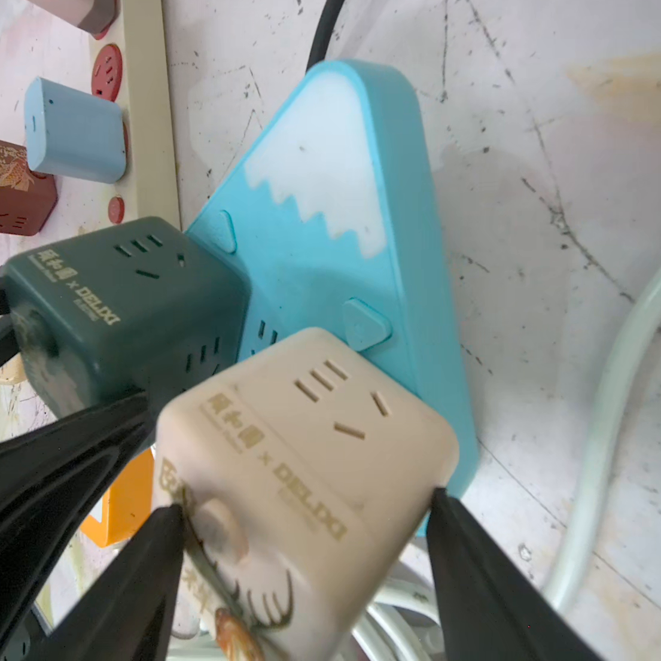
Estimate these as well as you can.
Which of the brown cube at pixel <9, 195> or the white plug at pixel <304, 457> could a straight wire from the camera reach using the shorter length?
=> the white plug
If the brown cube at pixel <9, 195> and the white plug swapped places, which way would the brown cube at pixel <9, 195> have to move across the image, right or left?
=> right
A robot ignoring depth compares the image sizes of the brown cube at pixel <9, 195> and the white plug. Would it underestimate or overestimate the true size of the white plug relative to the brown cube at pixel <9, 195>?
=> overestimate
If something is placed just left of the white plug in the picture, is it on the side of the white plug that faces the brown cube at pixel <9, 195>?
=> yes
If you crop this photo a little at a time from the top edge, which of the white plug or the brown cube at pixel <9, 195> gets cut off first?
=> the brown cube
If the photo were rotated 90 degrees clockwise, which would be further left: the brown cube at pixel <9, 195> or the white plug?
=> the white plug
